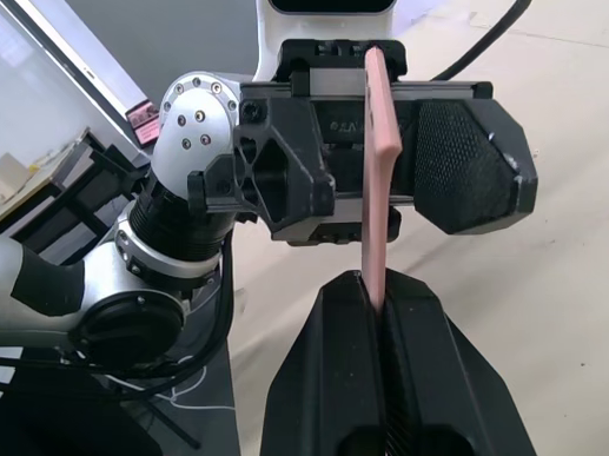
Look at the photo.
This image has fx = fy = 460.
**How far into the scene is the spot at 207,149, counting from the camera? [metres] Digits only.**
0.242

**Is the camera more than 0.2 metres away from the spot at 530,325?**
Yes.

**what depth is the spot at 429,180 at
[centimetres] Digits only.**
12.6

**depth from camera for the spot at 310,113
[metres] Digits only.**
0.119

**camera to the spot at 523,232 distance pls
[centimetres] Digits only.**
28.6

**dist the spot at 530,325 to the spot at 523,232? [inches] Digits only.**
2.8

